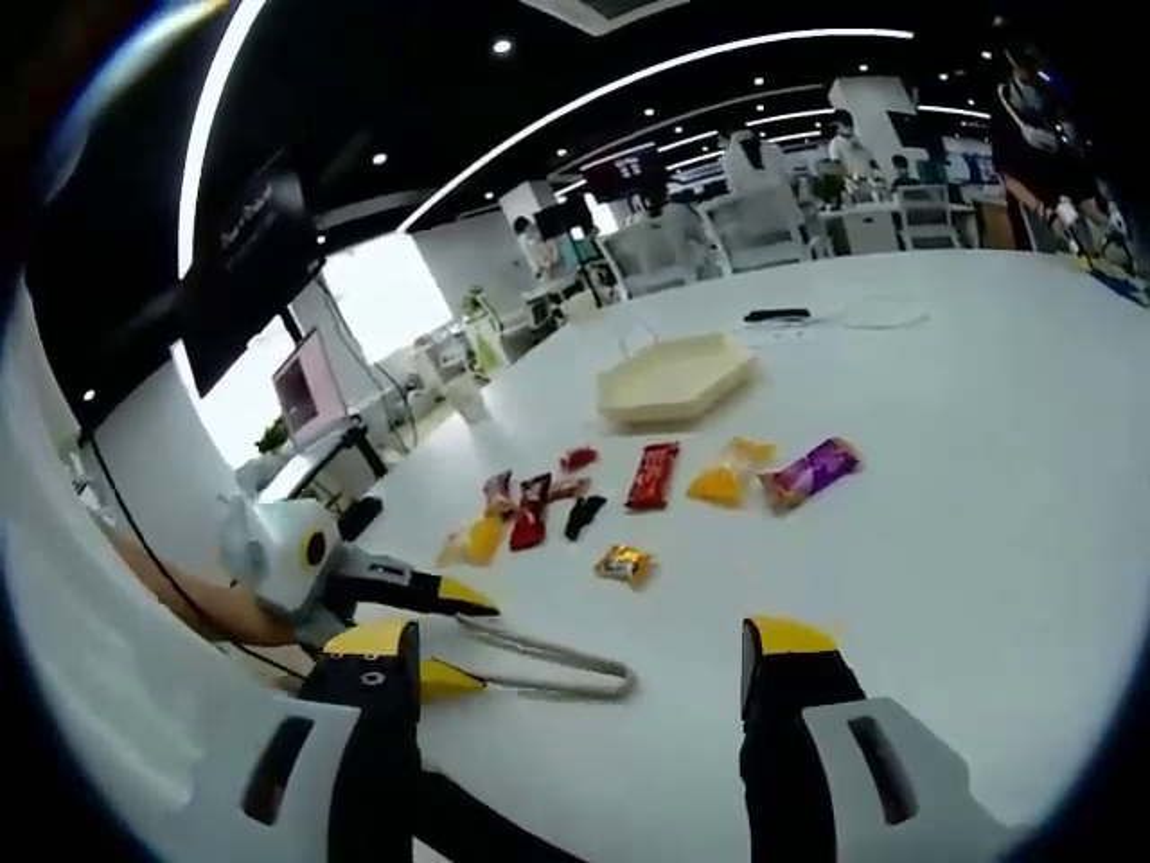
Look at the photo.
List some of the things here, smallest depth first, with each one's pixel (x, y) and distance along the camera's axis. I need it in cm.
- purple candy bar: [834, 459], 24.1 cm
- yellow candy packet: [629, 565], 25.2 cm
- yellow candy packet: [723, 482], 27.7 cm
- red candy packet: [651, 482], 31.6 cm
- red candy packet: [529, 529], 33.8 cm
- yellow candy packet: [477, 543], 33.9 cm
- red candy packet: [575, 459], 40.7 cm
- beige tray: [678, 380], 48.4 cm
- computer monitor: [309, 396], 75.6 cm
- white office chair: [762, 227], 144.8 cm
- white office chair: [642, 258], 196.8 cm

